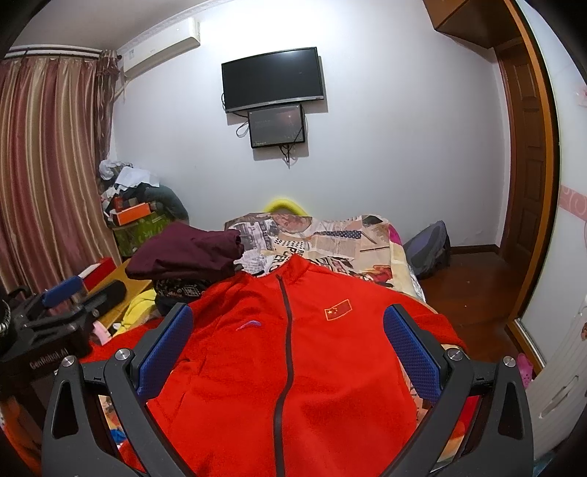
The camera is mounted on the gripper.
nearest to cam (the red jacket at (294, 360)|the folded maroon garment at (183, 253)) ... the red jacket
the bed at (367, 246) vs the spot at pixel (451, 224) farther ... the spot at pixel (451, 224)
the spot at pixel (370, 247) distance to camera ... 880 millimetres
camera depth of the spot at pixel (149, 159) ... 1692 millimetres
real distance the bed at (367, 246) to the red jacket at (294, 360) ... 654 millimetres
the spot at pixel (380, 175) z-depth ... 1523 millimetres
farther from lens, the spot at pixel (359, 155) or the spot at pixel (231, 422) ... the spot at pixel (359, 155)
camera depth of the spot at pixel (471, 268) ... 1402 millimetres
